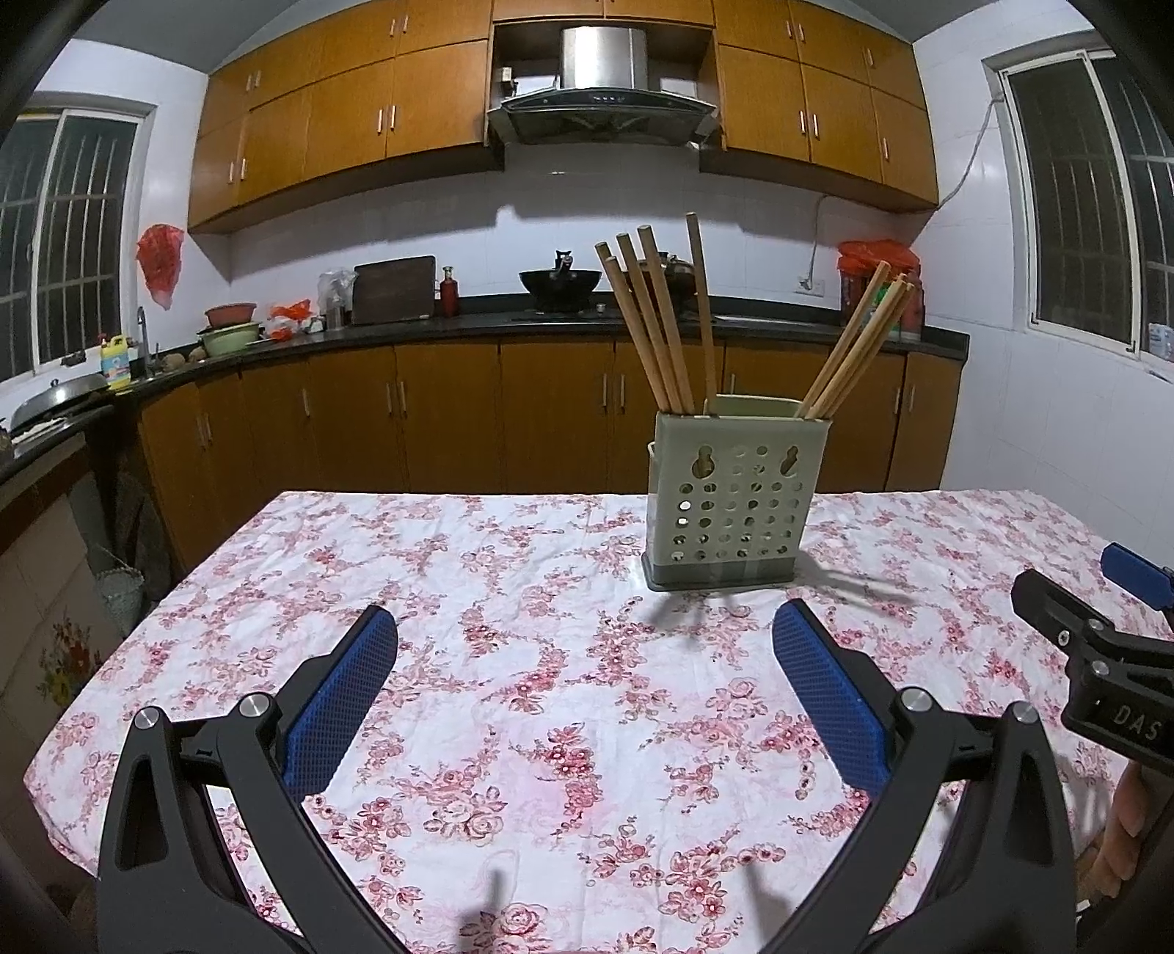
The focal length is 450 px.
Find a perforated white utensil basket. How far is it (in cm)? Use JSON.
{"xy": [731, 525], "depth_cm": 33.6}
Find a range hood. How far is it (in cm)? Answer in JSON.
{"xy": [605, 100], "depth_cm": 123.1}
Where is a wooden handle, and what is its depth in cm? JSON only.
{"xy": [658, 266], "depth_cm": 22.6}
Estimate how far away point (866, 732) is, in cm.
6.0
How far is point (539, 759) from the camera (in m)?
0.21
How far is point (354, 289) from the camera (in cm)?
182.1
